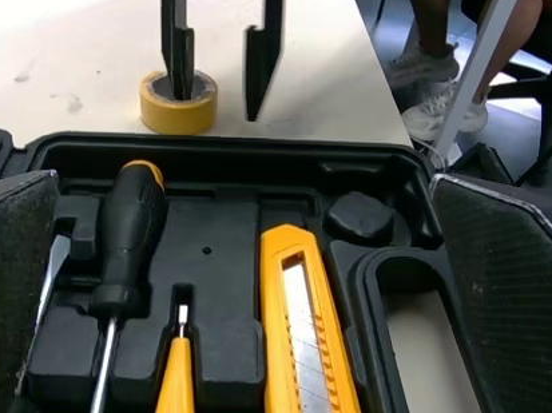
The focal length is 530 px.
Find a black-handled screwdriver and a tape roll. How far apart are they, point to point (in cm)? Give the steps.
Black-handled screwdriver: pixel (135, 203), depth ≈ 22.7 cm
Tape roll: pixel (165, 114), depth ≈ 31.1 cm
Offset across the image ≈ 5.5 cm
Depth offset = 31.1 − 22.7 = 8.4 cm
Straight-line distance = √(offset across the image² + depth offset²) = √(5.5² + 8.4²) = 10.0 cm
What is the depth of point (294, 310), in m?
0.200
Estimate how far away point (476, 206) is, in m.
0.084
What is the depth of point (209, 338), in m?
0.185
